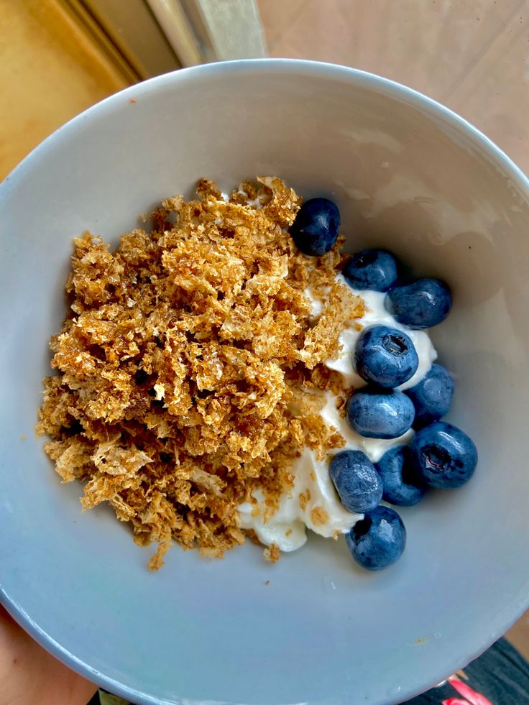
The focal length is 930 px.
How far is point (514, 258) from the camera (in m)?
0.210
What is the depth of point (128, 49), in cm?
24.6
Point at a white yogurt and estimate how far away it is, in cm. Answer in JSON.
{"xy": [316, 468], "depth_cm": 21.8}
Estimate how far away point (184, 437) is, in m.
0.208
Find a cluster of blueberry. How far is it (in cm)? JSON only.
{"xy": [389, 402], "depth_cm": 21.2}
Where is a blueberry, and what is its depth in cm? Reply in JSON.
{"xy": [443, 455], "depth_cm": 21.6}
